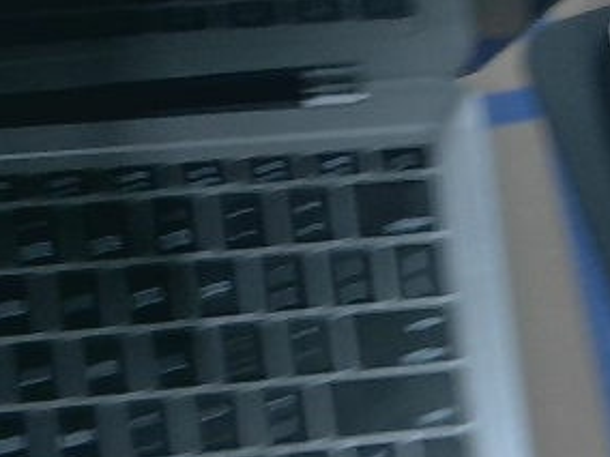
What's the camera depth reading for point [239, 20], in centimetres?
roughly 30.1 centimetres
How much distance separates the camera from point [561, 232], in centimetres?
roughly 32.3 centimetres
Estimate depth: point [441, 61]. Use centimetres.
roughly 31.9 centimetres
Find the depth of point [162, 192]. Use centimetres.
roughly 30.9 centimetres
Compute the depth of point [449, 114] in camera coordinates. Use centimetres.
roughly 31.9 centimetres
